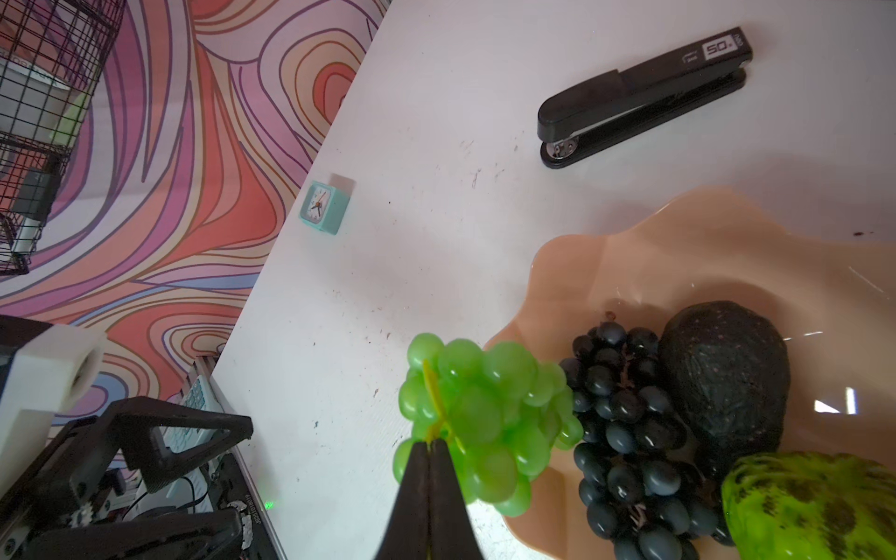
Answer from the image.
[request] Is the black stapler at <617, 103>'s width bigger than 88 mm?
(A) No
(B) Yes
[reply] A
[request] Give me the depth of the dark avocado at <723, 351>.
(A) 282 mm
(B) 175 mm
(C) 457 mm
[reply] B
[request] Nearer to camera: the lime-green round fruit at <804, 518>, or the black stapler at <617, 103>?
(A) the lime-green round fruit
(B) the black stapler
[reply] A
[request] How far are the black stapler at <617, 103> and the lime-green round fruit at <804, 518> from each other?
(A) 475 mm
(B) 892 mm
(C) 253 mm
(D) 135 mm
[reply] C
